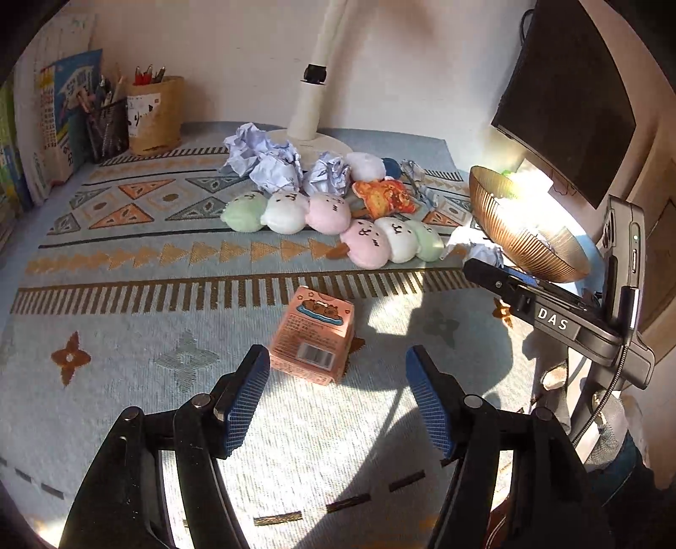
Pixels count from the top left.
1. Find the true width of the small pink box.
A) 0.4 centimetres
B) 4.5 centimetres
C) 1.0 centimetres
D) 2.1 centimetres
B
